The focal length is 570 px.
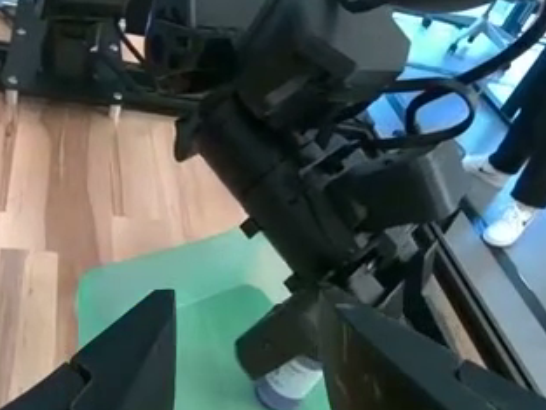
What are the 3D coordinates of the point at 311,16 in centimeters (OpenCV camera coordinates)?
(1.6, -8.2, 25.3)

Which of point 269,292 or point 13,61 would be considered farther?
point 13,61

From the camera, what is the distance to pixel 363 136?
1.017 ft

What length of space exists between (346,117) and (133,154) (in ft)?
1.018

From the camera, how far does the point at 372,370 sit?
3.22 inches

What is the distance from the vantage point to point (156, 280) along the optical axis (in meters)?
0.392

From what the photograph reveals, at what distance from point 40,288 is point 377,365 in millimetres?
372

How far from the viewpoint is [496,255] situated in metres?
2.270

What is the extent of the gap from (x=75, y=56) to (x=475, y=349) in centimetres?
47.3

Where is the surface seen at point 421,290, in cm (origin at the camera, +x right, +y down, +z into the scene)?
(8.0, 4.7, 32.2)

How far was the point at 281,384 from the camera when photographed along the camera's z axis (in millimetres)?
376

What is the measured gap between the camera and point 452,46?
3.953 metres

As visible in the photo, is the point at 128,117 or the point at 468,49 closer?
the point at 128,117

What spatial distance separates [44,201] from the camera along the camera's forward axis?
0.465 metres

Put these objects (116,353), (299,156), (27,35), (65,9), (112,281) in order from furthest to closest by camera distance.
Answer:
(27,35)
(65,9)
(112,281)
(299,156)
(116,353)

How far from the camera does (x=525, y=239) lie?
2.433 meters

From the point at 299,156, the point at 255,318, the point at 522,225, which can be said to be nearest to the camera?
the point at 299,156

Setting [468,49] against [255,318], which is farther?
[468,49]

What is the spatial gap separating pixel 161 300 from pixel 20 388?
0.295 m

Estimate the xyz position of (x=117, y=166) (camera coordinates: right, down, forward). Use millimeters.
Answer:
(-150, -37, 534)

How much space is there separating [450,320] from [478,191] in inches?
86.62

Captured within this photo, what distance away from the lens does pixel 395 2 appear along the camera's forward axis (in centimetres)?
26.5

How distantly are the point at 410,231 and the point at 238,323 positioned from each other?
0.173m
